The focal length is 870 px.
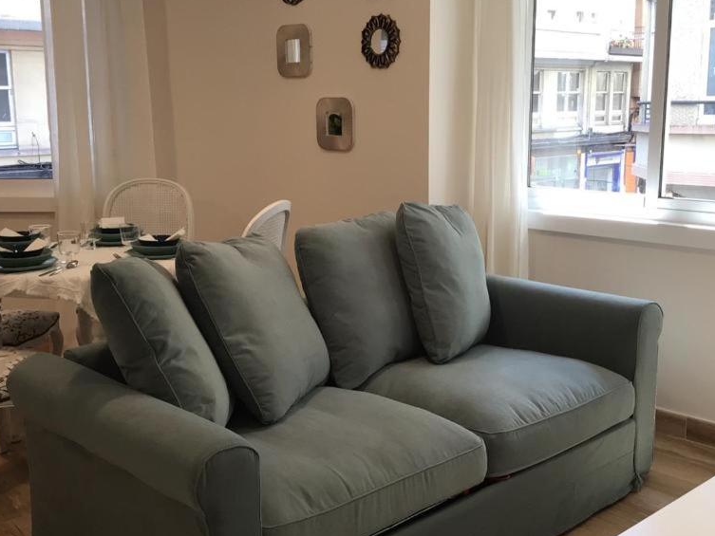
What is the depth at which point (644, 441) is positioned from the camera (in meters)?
2.98

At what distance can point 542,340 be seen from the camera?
120 inches

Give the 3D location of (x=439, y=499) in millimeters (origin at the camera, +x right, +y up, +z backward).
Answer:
(211, -598, -2243)

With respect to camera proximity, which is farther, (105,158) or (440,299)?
(105,158)

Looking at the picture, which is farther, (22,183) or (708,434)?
(22,183)

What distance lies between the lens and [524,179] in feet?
12.5

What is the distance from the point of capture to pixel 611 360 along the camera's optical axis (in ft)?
9.48

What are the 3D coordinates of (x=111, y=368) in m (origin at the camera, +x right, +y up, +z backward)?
(-0.67, -0.28, -2.39)

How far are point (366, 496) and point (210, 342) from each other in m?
0.60

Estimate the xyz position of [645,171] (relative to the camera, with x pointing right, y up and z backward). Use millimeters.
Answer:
(1199, 404, -3610)

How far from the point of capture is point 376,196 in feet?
13.5

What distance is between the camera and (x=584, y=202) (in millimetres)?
3841

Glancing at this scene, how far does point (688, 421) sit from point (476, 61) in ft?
5.83

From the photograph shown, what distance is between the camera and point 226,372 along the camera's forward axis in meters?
2.32

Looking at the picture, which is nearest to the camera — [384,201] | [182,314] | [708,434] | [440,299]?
[182,314]

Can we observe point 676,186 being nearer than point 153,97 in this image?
Yes

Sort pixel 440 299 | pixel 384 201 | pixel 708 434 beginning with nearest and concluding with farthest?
1. pixel 440 299
2. pixel 708 434
3. pixel 384 201

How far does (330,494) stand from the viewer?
1.98 m

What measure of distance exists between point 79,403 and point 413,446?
2.73ft

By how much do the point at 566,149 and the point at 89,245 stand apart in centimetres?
211

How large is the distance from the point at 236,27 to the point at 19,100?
1.33 m

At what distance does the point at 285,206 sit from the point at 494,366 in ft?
3.85

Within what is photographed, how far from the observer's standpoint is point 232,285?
2.35 metres
